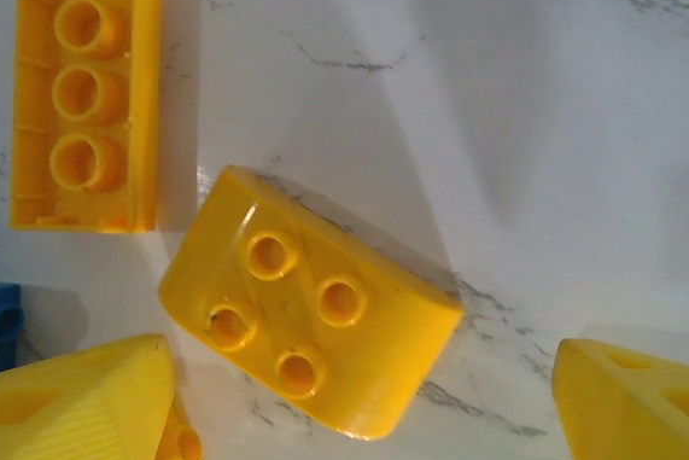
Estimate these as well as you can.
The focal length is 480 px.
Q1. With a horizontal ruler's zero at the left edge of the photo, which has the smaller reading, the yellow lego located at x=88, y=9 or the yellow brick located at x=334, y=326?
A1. the yellow lego

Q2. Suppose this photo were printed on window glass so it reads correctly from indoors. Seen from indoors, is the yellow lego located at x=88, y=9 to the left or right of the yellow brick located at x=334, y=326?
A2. left

